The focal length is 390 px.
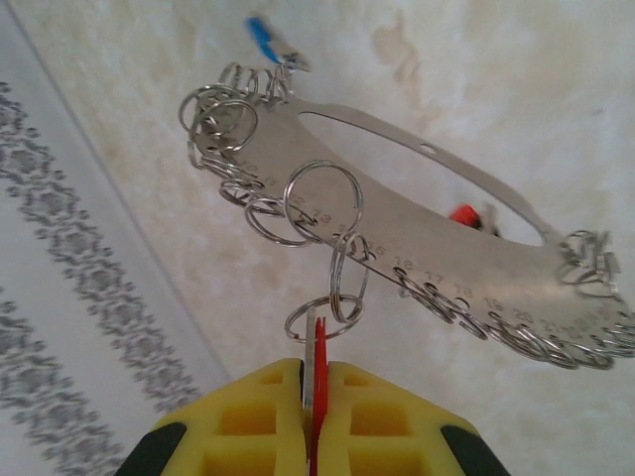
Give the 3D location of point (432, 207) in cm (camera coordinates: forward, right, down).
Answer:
(30.4, 9.5, -2.6)

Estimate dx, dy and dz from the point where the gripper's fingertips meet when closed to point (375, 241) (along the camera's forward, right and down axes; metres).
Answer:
(0.022, 0.018, -0.034)

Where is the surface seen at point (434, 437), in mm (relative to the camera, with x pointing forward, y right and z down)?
(61, 19, 31)

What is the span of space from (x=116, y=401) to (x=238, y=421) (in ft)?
1.874

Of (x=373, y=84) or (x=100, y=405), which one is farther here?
(x=100, y=405)

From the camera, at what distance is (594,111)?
0.726 feet

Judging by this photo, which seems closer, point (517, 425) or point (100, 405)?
point (517, 425)

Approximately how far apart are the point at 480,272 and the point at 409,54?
19.0 centimetres

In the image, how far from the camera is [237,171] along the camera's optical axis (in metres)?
0.120

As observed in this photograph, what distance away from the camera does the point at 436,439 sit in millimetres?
60

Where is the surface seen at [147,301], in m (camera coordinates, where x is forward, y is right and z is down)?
(0.590, -0.248, 0.092)

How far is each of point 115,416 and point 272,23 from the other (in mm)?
539

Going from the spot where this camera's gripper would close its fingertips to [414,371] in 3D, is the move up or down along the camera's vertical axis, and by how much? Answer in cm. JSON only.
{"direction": "down", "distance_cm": 10.1}

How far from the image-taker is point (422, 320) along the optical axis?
365 millimetres

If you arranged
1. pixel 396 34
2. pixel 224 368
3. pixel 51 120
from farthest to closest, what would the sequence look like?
1. pixel 224 368
2. pixel 51 120
3. pixel 396 34

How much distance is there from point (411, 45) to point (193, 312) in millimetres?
484

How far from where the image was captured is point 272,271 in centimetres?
44.6

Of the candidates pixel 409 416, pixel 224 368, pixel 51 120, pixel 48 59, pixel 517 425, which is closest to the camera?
pixel 409 416

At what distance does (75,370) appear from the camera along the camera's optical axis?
1.675 ft

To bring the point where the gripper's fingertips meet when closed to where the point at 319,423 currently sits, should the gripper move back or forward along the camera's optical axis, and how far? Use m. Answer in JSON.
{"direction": "back", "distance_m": 0.028}

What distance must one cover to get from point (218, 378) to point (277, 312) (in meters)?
0.246

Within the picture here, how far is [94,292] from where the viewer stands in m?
0.538

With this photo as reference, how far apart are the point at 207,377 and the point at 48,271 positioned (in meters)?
0.290

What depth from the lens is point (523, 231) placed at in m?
0.275

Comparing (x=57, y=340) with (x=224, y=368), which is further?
(x=224, y=368)

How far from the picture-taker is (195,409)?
69 mm

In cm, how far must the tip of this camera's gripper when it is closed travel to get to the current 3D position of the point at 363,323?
32.4
